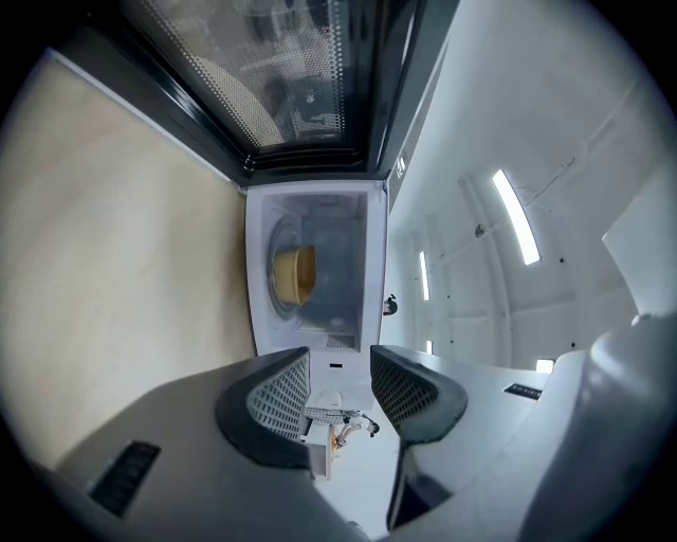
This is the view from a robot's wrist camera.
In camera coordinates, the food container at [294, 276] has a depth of 281 mm.
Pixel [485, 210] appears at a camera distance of 2166 mm.
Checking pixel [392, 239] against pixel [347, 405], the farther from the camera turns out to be pixel [392, 239].
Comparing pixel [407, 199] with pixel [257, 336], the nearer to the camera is pixel [257, 336].
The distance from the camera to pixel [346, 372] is 262 mm.
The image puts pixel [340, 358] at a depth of 268 mm.
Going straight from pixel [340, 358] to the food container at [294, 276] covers 170 mm.
